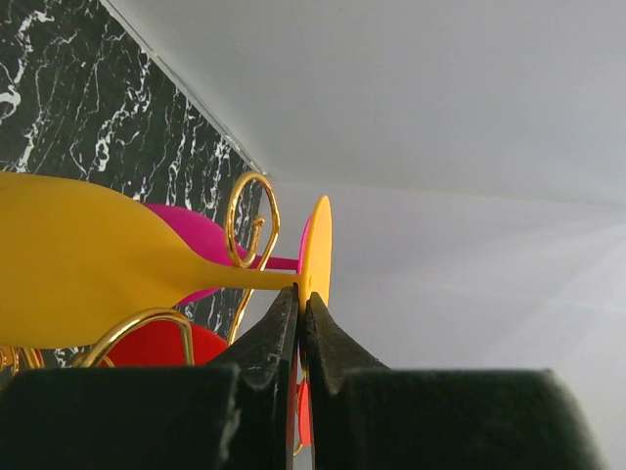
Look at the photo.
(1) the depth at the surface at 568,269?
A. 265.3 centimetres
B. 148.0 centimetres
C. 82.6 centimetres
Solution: C. 82.6 centimetres
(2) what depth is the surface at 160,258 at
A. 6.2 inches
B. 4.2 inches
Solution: A. 6.2 inches
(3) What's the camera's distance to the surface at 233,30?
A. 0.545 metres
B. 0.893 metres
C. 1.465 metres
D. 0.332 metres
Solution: A. 0.545 metres
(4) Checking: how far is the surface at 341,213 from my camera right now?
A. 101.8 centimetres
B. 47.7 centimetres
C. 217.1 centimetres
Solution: A. 101.8 centimetres
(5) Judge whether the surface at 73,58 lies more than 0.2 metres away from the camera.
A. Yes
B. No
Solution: A. Yes
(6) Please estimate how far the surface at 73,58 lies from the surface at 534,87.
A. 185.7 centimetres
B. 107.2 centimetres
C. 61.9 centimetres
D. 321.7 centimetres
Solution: C. 61.9 centimetres
